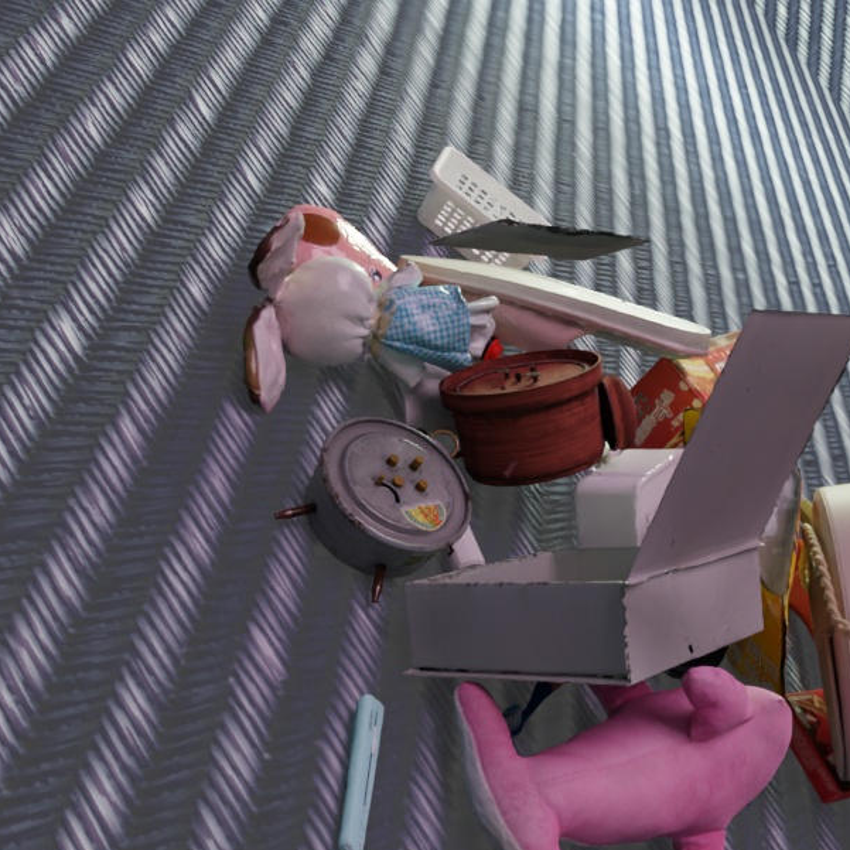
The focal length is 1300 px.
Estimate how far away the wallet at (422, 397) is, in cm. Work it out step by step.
Opposite edges: (375, 373), (448, 373)
Physical size parallel to the image plane ≈ 5.6 cm
Apparent size = 448 − 375 = 73 px
Distance from the camera = focal length × physical size ÷ apparent size = 1300 × 5.6 ÷ 73 = 99.7 cm
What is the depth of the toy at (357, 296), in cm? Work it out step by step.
Opposite edges: (246, 323), (495, 323)
Physical size parallel to the image plane ≈ 17.5 cm
Apparent size = 495 − 246 = 249 px
Distance from the camera = focal length × physical size ÷ apparent size = 1300 × 17.5 ÷ 249 = 91.4 cm
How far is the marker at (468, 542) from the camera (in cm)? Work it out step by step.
Opposite edges: (439, 429), (467, 568)
Physical size parallel to the image plane ≈ 9.8 cm
Apparent size = √((467 − 439)² + (568 − 429)²) = 142 px
Distance from the camera = focal length × physical size ÷ apparent size = 1300 × 9.8 ÷ 142 = 89.7 cm
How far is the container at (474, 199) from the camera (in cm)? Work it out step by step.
Opposite edges: (431, 168), (542, 257)
Physical size parallel to the image plane ≈ 13.1 cm
Apparent size = √((542 − 431)² + (257 − 168)²) = 142 px
Distance from the camera = focal length × physical size ÷ apparent size = 1300 × 13.1 ÷ 142 = 119.9 cm
